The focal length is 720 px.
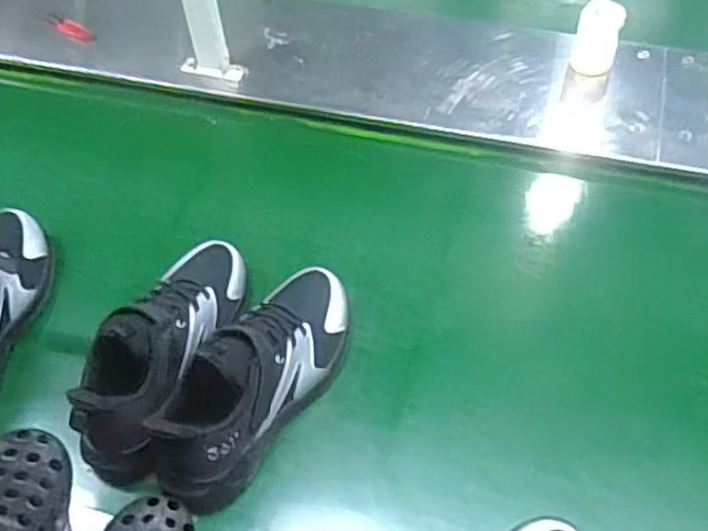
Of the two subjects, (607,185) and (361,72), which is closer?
(607,185)

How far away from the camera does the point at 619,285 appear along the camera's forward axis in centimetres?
79.8

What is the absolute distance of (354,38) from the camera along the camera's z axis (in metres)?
1.045

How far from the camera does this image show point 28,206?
35.85 inches

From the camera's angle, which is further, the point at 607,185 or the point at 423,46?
the point at 423,46

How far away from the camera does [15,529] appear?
0.422 m

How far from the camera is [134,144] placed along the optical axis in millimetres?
970

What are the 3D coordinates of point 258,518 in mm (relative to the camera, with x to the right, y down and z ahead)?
(-88, 233, 656)

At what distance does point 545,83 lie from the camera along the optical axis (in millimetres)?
935

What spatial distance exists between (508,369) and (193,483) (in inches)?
13.10

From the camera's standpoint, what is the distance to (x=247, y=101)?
3.252 ft

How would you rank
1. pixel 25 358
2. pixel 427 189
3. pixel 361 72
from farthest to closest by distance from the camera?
pixel 361 72, pixel 427 189, pixel 25 358

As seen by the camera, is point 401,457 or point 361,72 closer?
point 401,457

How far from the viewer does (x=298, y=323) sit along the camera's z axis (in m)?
0.695

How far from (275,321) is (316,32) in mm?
541

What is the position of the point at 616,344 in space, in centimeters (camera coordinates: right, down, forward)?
(27.9, 8.4, 75.7)

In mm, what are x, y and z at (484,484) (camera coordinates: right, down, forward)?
(122, 204, 663)

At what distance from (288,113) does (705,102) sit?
1.773ft

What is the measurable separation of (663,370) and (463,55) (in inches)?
19.65

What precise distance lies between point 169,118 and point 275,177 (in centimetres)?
18.6

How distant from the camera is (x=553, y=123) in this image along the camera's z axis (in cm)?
91.5

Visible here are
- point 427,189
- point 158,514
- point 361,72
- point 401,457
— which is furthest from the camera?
point 361,72

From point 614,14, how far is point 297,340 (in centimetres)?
60.1
